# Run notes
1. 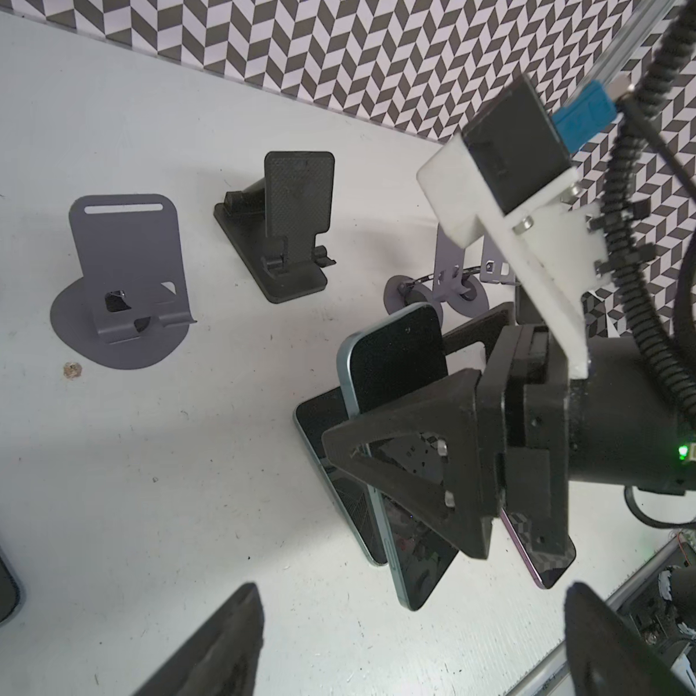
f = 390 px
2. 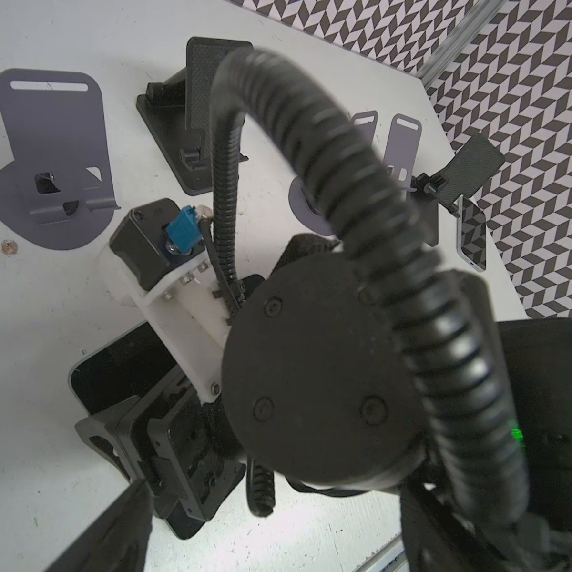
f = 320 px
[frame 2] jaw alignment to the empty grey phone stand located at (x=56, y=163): left 145 mm, up 74 mm
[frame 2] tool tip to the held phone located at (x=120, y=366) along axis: 147 mm
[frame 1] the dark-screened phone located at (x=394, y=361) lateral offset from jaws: left 3 mm
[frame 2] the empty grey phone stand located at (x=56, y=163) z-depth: 220 mm
